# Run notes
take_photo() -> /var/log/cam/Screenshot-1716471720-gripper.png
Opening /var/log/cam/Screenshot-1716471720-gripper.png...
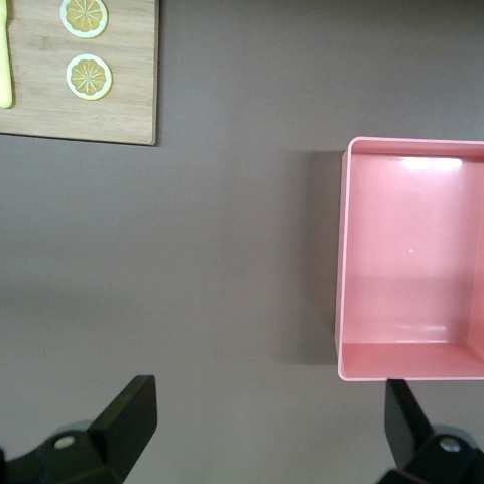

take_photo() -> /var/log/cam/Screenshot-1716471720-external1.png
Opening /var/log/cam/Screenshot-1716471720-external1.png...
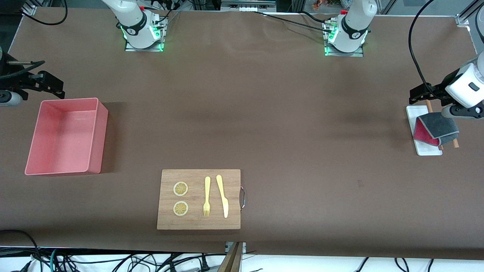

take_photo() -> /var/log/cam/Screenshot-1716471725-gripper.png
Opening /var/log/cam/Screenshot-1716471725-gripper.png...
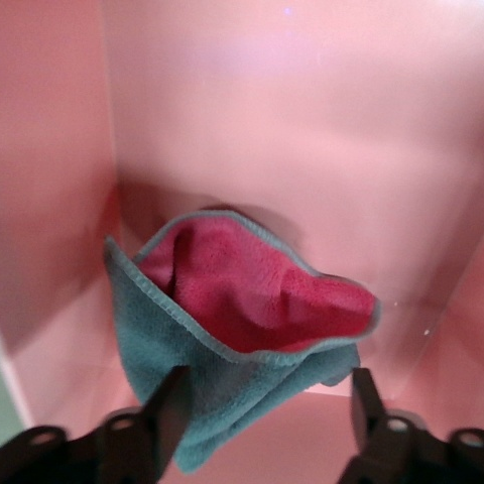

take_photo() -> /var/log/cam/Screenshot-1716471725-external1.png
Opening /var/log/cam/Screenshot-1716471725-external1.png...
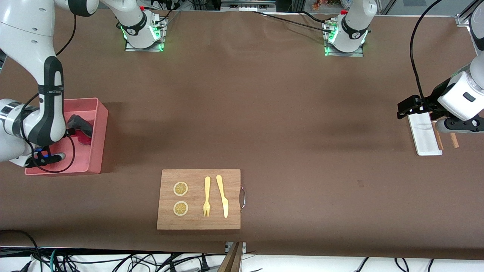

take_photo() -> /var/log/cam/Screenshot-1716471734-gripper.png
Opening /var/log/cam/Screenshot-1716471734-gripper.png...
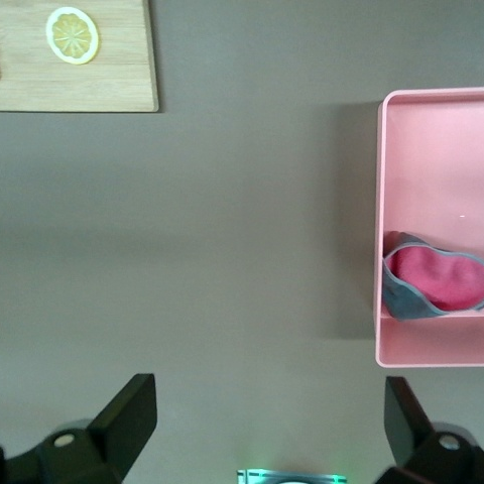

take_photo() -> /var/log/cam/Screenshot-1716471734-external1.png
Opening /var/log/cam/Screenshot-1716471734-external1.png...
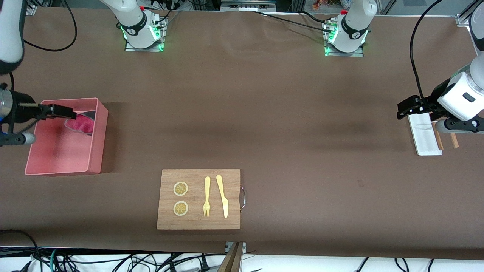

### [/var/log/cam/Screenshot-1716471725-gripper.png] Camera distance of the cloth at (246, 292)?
9.1 inches

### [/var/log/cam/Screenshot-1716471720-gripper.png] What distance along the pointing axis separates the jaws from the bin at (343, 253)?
13.8 inches

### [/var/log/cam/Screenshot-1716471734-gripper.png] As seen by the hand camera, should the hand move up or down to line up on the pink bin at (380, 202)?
Up

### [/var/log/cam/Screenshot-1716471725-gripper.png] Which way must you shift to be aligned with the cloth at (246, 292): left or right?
Left

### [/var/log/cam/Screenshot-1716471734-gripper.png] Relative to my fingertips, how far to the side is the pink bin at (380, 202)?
Right 3.9 inches

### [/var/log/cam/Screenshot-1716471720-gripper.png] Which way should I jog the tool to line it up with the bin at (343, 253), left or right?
Right

